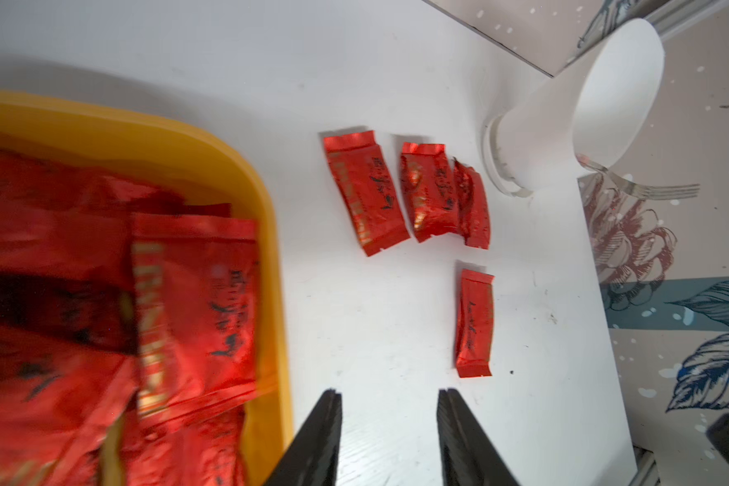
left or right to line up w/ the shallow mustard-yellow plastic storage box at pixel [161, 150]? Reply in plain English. Left!
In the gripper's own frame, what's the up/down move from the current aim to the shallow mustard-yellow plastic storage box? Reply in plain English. Approximately 0.063 m up.
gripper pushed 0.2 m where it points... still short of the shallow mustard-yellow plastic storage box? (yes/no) no
